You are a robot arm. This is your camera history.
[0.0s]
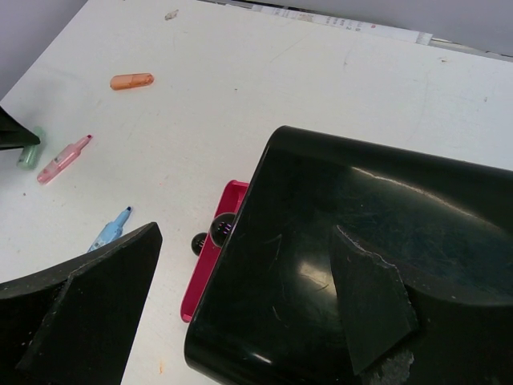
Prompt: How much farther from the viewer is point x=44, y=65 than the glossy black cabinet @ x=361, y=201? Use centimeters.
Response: roughly 47.5 centimeters

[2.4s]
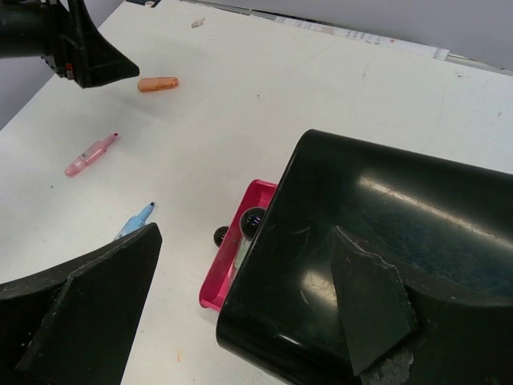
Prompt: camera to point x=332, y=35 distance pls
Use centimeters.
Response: roughly 55.2 centimeters

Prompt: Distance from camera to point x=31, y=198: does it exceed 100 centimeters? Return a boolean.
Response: false

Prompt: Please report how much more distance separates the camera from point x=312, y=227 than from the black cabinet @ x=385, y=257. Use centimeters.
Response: roughly 11.9 centimeters

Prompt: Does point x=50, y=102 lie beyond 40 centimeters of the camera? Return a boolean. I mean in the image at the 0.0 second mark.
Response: true

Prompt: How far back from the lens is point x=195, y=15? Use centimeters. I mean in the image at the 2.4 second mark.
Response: roughly 67.7 centimeters

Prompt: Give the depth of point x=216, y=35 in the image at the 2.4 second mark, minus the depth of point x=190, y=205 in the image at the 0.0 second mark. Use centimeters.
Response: 18.1 centimeters

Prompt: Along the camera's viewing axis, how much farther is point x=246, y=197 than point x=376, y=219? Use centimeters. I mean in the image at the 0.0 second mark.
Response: roughly 3.0 centimeters

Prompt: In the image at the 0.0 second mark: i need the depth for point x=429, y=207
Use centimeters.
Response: roughly 18.9 centimeters

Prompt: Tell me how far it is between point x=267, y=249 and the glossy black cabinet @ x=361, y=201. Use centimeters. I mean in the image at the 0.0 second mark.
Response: roughly 6.7 centimeters

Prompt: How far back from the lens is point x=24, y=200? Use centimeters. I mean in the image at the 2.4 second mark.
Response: roughly 57.2 centimeters

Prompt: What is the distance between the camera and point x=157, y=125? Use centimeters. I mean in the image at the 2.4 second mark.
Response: roughly 56.5 centimeters

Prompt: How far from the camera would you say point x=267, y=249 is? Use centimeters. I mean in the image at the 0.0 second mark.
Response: roughly 20.5 centimeters

